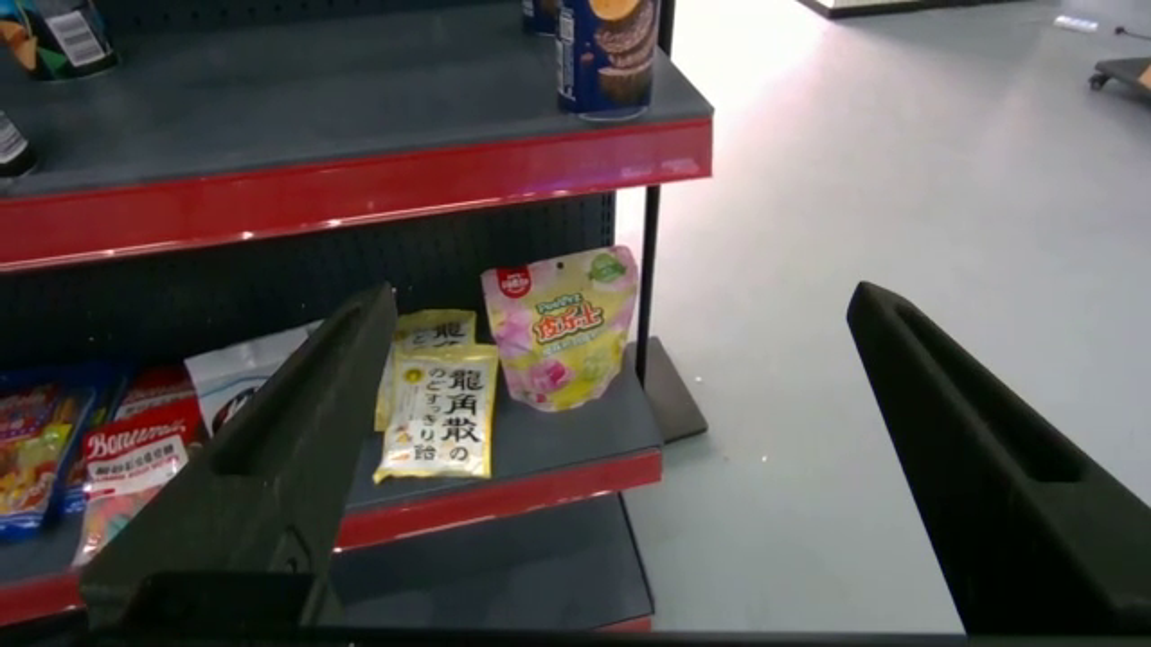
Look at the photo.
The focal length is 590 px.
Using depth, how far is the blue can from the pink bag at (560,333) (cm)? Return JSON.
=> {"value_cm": 36.0}
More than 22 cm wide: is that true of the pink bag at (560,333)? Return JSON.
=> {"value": false}
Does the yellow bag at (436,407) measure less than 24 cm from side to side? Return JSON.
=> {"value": true}
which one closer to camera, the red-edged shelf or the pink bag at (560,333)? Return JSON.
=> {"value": "red-edged shelf"}
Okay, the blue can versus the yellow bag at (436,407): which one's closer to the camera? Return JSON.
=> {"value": "blue can"}
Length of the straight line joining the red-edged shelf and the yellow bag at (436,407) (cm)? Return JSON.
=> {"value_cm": 39.4}
